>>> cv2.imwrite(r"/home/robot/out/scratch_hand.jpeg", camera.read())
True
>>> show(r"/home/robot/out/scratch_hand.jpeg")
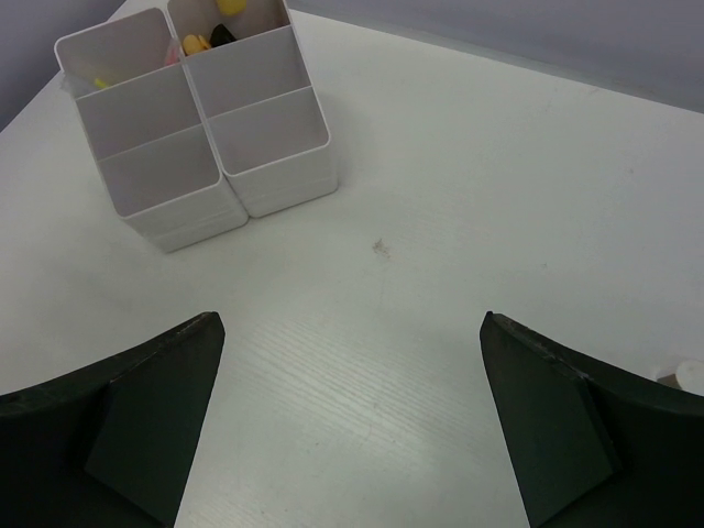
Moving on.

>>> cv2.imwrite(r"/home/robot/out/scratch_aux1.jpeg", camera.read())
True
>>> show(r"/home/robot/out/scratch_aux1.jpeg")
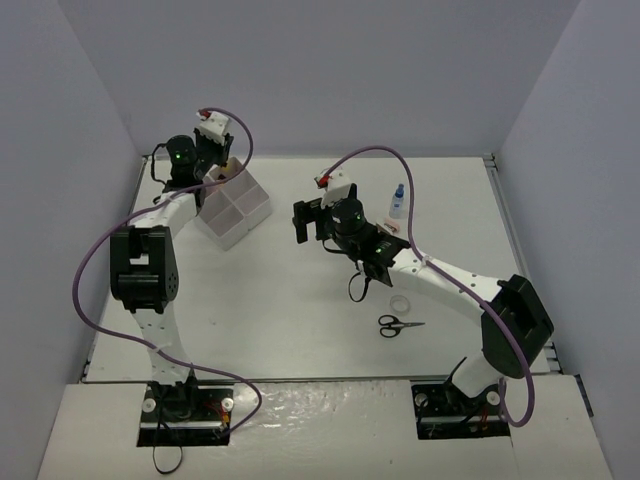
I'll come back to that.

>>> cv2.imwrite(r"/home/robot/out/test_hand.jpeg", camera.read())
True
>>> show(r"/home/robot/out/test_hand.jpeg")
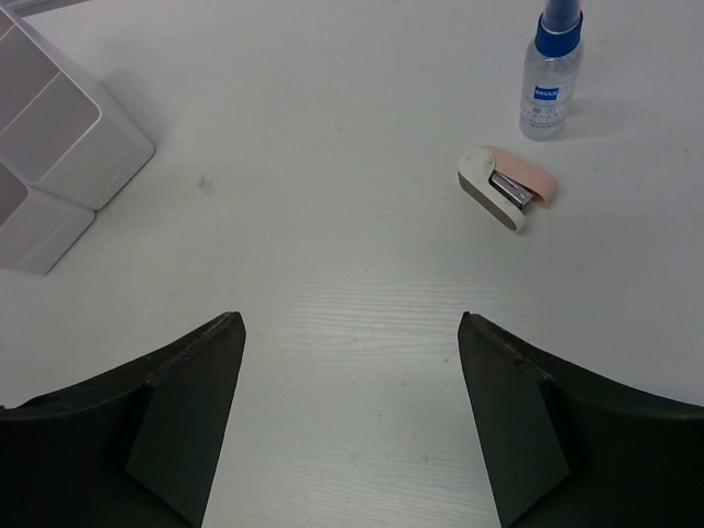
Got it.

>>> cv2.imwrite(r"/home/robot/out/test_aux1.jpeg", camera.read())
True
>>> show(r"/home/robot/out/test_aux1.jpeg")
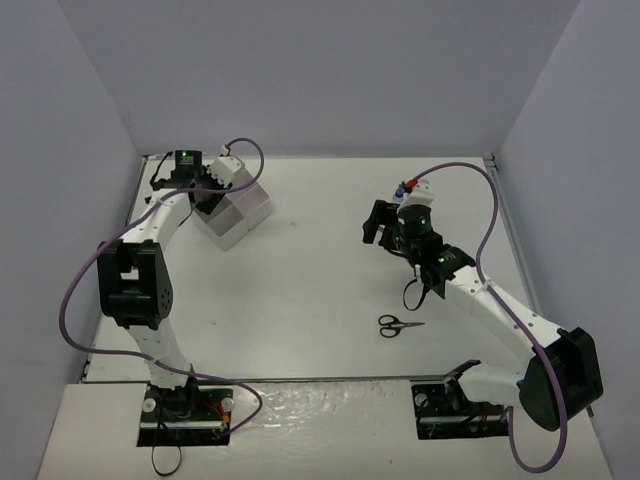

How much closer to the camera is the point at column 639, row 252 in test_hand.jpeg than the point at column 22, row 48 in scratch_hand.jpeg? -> 0.246 m.
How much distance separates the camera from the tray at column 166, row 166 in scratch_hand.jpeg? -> 0.375 m.
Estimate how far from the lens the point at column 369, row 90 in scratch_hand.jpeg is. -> 0.471 m.
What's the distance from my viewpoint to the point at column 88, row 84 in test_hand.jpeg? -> 0.414 m.
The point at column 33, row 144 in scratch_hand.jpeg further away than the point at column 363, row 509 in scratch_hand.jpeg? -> Yes.
